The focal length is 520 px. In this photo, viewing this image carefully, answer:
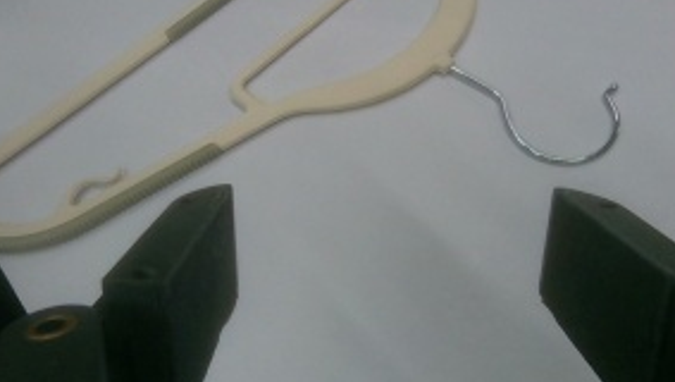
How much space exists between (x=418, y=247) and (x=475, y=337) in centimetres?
3.9

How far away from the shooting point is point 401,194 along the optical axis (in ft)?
0.69

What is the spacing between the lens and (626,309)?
0.251ft

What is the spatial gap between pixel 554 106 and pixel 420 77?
0.06 meters

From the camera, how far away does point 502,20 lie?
0.25 metres

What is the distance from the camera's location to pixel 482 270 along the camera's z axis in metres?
0.19

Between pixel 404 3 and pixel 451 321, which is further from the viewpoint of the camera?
pixel 404 3

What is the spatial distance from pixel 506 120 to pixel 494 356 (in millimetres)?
99

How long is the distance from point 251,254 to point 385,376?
0.227 feet

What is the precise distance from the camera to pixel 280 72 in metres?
0.25

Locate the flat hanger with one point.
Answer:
(351, 77)

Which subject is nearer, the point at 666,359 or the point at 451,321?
the point at 666,359

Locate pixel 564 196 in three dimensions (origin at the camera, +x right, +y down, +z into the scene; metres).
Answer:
(0.041, 0.001, 0.094)

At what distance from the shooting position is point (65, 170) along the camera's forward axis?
235mm

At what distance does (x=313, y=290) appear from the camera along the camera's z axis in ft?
0.65

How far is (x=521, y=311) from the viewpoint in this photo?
0.18 m

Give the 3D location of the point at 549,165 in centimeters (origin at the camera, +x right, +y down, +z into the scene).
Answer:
(8.7, -1.0, 21.1)

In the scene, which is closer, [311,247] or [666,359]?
[666,359]
